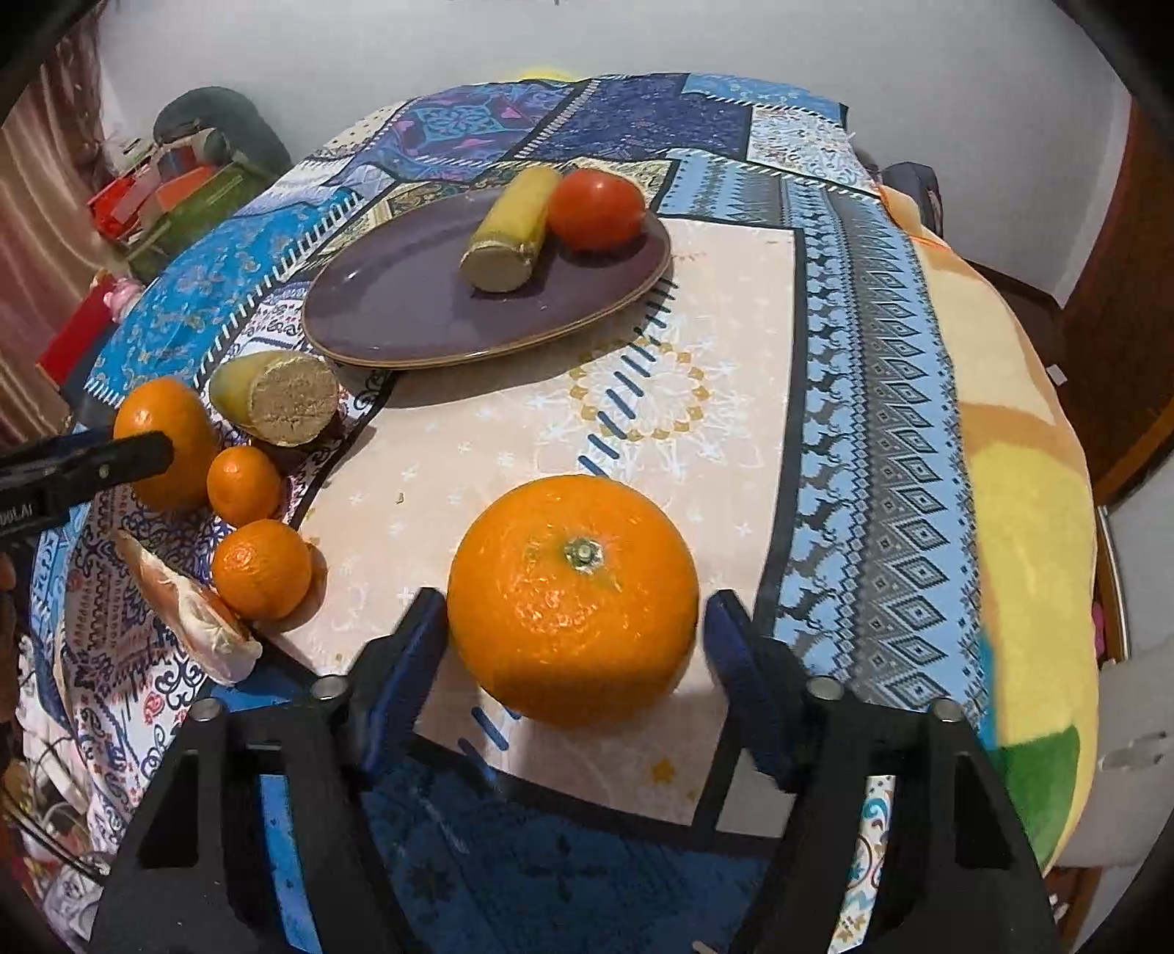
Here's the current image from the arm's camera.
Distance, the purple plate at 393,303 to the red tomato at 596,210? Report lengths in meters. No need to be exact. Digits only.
0.11
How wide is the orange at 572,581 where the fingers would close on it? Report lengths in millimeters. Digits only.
58
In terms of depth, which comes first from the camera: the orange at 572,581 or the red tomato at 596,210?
orange
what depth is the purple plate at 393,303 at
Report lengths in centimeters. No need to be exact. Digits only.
21
